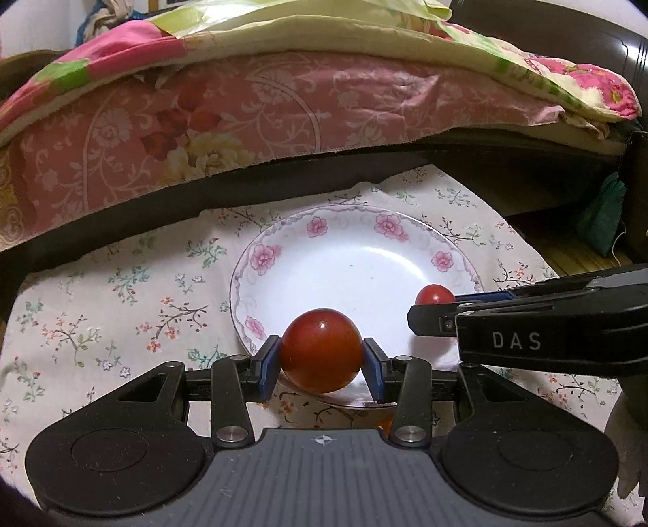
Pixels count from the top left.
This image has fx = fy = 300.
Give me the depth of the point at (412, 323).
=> The depth is 17.5 cm.
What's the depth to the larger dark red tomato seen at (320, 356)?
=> The depth is 12.5 cm.
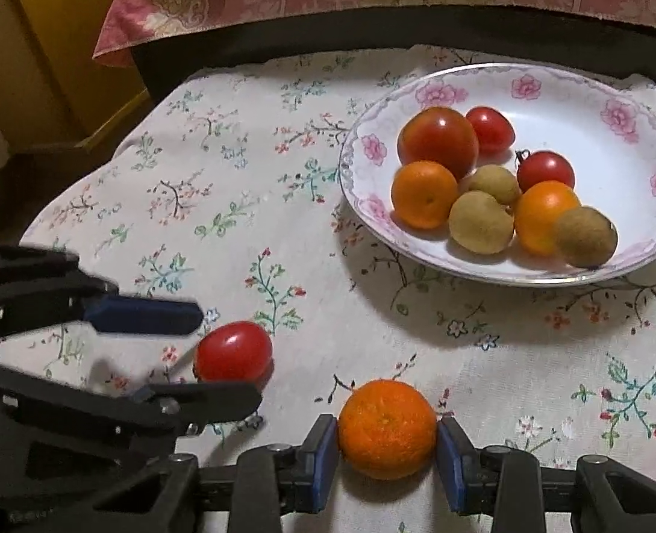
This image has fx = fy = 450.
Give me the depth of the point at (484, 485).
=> The depth is 8.8 cm.
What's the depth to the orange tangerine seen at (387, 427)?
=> The depth is 12.7 cm.
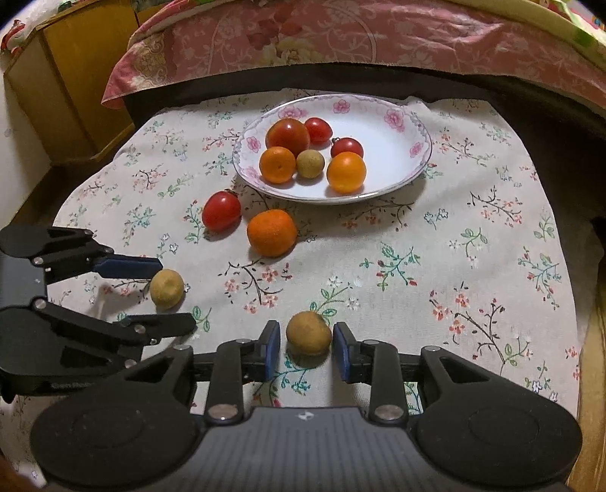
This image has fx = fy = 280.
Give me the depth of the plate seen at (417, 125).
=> The depth is 23.9 cm.
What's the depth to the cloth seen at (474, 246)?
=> The depth is 19.3 cm.
